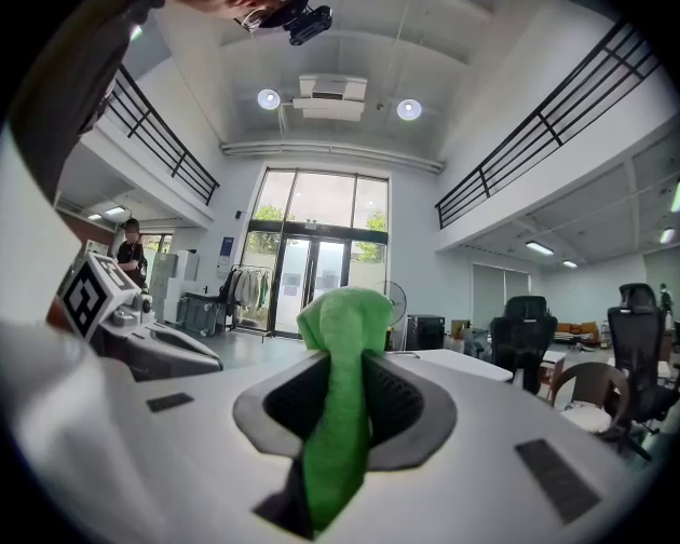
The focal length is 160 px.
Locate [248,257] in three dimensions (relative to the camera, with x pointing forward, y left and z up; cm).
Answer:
(370.5, 224.0, 35.0)

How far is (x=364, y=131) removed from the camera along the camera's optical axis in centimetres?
384.2

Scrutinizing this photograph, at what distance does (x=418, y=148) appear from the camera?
392.6 centimetres

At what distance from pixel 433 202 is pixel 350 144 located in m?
2.720

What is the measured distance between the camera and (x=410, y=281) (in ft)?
11.556

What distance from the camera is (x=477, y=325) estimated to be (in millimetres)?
3433

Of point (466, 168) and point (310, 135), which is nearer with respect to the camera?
point (466, 168)

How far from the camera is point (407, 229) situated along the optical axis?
3.716 m

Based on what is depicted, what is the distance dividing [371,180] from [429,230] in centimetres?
211.5

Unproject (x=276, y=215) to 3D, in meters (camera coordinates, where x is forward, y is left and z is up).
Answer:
(3.886, 1.619, 1.441)

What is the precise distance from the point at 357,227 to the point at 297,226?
1.498 m

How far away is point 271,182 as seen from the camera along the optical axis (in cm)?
403.3

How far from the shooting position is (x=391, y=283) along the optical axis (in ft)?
9.278

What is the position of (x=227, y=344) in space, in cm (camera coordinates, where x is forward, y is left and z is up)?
(246.7, 202.4, -130.8)

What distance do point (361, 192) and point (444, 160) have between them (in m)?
2.550

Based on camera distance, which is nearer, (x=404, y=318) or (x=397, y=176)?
(x=404, y=318)

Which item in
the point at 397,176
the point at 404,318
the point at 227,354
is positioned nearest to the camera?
the point at 227,354

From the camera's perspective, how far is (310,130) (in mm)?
3805

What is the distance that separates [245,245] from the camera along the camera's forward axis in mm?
3729

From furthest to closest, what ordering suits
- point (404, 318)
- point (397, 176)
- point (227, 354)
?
point (397, 176) > point (404, 318) > point (227, 354)

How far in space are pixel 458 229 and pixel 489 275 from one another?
88.87 inches

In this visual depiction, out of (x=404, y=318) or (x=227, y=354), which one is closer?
(x=227, y=354)

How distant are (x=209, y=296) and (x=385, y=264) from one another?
3985 mm
